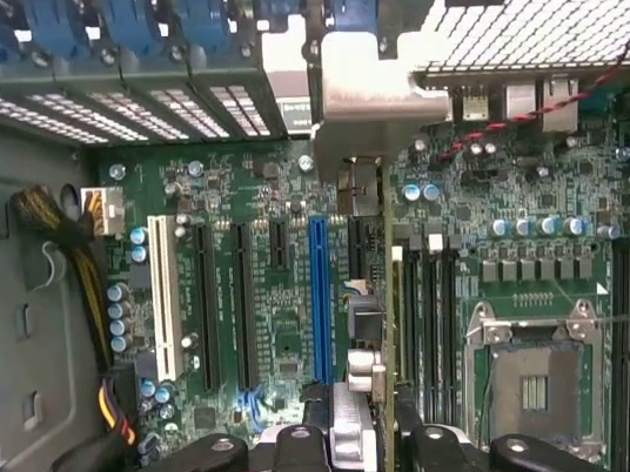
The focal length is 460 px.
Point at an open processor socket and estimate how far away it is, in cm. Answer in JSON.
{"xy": [536, 382], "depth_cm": 25.2}
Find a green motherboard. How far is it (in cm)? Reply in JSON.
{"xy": [283, 323], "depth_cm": 24.9}
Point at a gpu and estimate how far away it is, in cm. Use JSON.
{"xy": [387, 323], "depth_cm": 11.9}
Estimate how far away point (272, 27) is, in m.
0.134
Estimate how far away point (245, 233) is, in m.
0.239
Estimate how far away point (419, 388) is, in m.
0.251
